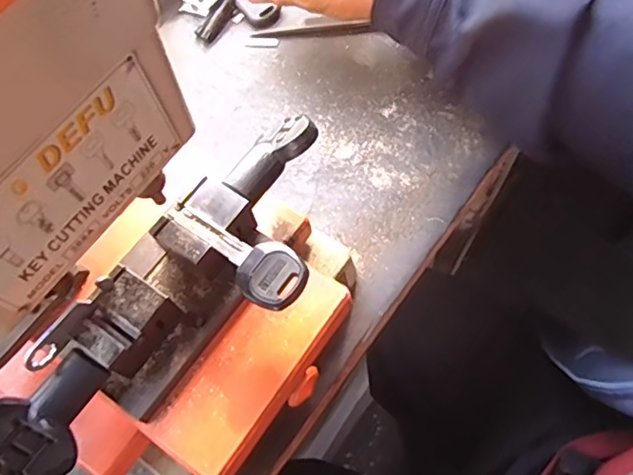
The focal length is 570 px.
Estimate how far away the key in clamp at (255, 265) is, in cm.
24.7
